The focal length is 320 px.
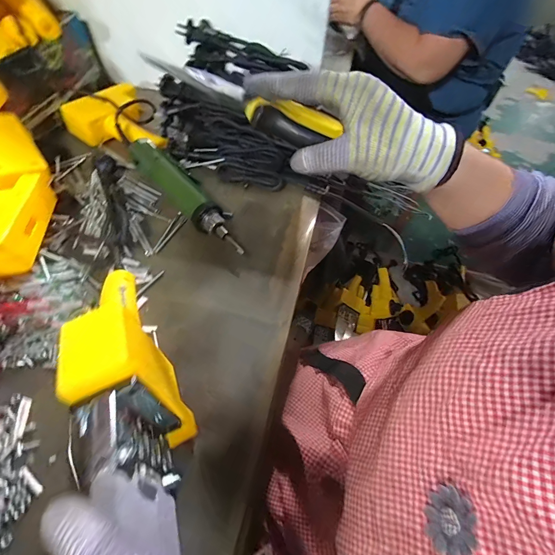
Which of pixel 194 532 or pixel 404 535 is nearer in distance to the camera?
pixel 404 535

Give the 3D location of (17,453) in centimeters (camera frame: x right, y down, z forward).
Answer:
(-21.9, 14.8, 27.1)

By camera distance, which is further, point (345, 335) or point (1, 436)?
point (345, 335)

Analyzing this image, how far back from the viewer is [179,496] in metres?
0.27

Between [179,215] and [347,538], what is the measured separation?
38.9 cm

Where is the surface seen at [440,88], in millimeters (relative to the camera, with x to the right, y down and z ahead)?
(439, -511, 870)

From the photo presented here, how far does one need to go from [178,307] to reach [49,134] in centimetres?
40.2

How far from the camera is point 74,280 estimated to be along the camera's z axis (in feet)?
1.21

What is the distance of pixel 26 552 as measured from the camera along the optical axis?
0.24 metres

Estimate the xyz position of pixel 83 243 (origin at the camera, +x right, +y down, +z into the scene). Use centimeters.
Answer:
(-24.3, -4.3, 40.4)

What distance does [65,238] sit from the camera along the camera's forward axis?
1.299 feet

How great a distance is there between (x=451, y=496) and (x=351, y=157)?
0.24 m

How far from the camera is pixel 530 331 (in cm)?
19.9

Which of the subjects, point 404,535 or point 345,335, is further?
point 345,335

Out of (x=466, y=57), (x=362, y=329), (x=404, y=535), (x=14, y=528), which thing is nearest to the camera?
(x=404, y=535)

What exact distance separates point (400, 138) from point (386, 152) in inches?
0.65

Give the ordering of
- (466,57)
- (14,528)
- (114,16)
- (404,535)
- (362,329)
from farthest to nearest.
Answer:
(362,329)
(466,57)
(114,16)
(14,528)
(404,535)

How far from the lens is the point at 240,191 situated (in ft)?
1.57

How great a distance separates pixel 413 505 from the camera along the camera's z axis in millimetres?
213

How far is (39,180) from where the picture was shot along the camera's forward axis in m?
0.39

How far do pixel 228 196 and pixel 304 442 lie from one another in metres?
0.34

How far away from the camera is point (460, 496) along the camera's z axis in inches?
7.42

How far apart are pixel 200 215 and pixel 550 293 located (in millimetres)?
347
